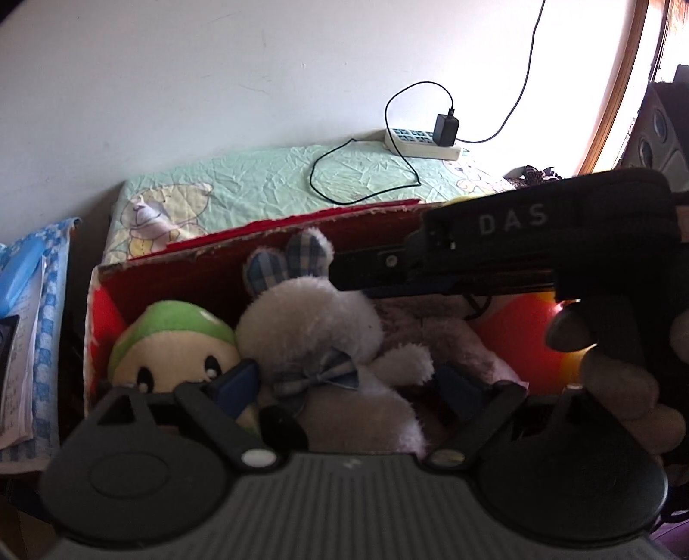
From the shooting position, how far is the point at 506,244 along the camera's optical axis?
0.080 meters

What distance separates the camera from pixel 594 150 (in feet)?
3.493

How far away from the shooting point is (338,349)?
14.5 centimetres

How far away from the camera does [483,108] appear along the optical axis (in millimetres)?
714

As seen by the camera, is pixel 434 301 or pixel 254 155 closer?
pixel 434 301

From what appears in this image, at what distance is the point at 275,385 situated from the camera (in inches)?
5.52

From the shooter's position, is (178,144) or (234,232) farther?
(178,144)

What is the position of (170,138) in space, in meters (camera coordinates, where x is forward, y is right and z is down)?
(0.454, -0.325, -0.259)

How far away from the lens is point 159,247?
340mm

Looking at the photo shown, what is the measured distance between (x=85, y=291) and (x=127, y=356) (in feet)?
2.193

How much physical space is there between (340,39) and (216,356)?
1.922 ft

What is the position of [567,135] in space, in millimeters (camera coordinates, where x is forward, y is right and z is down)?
(953, 836, -594)

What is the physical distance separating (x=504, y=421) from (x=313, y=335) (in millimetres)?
91

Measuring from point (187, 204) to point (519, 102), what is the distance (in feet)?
2.995

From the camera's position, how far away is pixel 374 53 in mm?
507

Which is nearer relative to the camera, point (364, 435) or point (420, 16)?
point (364, 435)

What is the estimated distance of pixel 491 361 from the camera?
159mm

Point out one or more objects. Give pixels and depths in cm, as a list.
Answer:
- green-capped cream plush doll [172,345]: 11.7 cm
- red cardboard box [194,276]: 17.6 cm
